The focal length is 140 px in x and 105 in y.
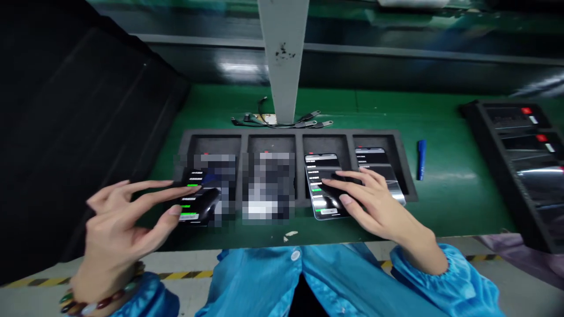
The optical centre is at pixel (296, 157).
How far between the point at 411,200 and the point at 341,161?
0.590 ft

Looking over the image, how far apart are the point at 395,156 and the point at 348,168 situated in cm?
12.8

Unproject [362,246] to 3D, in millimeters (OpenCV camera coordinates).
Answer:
(182, 326, 377)

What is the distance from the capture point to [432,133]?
370mm

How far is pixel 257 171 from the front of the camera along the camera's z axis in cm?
27.8

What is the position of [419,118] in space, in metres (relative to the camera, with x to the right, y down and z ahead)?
(0.348, -0.145, 0.386)

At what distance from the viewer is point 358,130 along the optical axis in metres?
0.327

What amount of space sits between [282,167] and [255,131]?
121mm

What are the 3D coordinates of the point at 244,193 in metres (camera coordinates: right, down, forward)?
(-0.103, 0.095, 0.273)

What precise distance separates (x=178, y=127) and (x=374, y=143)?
0.464 m

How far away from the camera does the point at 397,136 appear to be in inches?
12.87

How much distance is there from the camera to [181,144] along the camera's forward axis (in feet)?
0.932

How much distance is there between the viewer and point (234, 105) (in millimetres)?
379

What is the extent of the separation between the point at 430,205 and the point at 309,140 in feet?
1.162

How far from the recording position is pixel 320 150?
1.064 feet

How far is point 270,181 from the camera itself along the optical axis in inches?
11.27

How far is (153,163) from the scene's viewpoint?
0.286 metres

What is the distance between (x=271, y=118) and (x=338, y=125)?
0.175 meters
